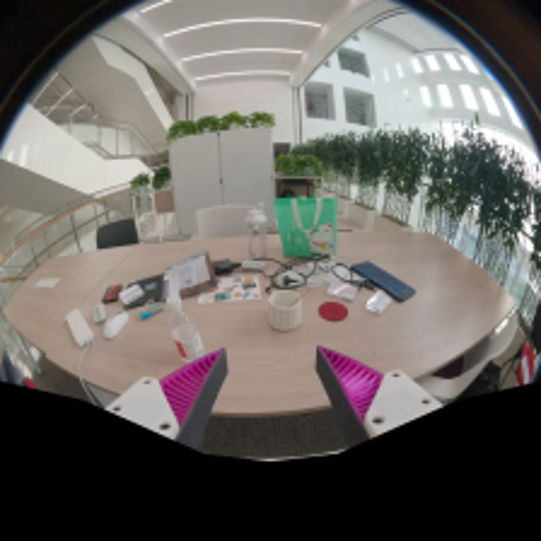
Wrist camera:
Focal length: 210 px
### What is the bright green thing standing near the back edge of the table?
A bag with handles

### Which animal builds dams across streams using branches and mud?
Beavers build dams out of branches and mud.

### depth of the long oval wooden table at (242, 351)
Tell me briefly.
Estimated at 48.3 cm.

### distance from camera to the green tote bag at (293, 233)? Tell me briefly.
About 90.3 cm.

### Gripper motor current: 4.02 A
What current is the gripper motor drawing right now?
The gripper motor is drawing 4.02 A.

### how far apart the green tote bag at (293, 233) and the white cup at (288, 310)
Tell me briefly.
Best guess: 46.8 cm.

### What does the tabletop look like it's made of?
Wood or wood-look laminate

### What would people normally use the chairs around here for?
Chairs are normally used for sitting on.

### Which is more close to camera, the laptop at (187, 276) or pixel (332, 423)? Tell me briefly.
The laptop at (187, 276) is nearer.

